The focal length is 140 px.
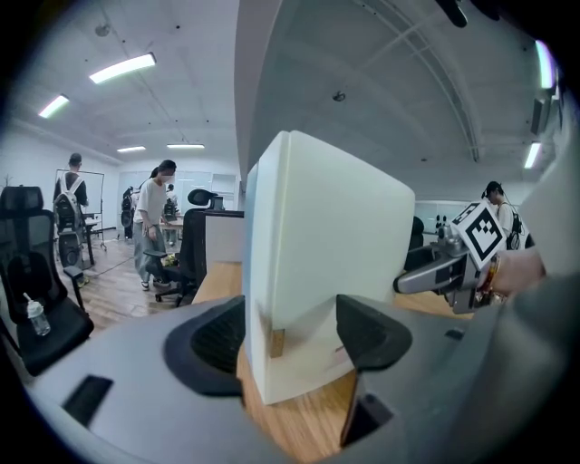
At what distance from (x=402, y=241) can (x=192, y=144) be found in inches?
197.21

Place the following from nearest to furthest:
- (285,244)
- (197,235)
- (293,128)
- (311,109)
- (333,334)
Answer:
(285,244) → (333,334) → (197,235) → (311,109) → (293,128)

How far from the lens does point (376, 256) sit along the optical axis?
110 mm

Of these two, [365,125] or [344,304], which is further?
[365,125]

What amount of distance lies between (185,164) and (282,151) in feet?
18.74

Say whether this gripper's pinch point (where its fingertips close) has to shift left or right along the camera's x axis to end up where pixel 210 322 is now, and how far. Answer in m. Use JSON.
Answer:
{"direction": "left", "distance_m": 0.045}

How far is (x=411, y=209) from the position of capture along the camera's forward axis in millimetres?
126

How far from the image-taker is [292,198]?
2.99 inches

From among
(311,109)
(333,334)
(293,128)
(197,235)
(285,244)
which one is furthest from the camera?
(293,128)

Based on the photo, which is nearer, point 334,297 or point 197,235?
point 334,297

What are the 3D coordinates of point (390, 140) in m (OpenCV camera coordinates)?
(2.754, -2.483, 2.890)

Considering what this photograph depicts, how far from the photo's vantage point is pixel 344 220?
3.70 inches

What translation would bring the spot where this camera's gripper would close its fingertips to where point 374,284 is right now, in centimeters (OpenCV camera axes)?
(7.1, -0.2, 0.3)

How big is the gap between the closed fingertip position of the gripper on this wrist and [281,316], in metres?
0.03

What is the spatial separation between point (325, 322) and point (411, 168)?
19.036 feet

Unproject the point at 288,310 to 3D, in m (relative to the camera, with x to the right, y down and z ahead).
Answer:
(-0.001, 0.054, 0.084)

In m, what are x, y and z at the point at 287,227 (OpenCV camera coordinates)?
(-0.002, -0.002, 0.077)

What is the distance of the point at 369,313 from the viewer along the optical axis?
6.0 cm

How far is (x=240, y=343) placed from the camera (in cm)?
7.3

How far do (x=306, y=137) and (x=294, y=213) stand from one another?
49mm

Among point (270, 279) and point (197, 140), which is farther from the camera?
point (197, 140)

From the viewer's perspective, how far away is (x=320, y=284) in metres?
0.09

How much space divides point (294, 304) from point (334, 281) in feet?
0.11

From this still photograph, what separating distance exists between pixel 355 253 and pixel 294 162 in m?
0.08

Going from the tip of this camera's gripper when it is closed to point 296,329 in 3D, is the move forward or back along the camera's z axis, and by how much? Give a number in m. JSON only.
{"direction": "back", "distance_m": 0.021}

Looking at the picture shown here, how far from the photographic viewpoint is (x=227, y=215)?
0.64 meters

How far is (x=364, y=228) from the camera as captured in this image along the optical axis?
0.10 m
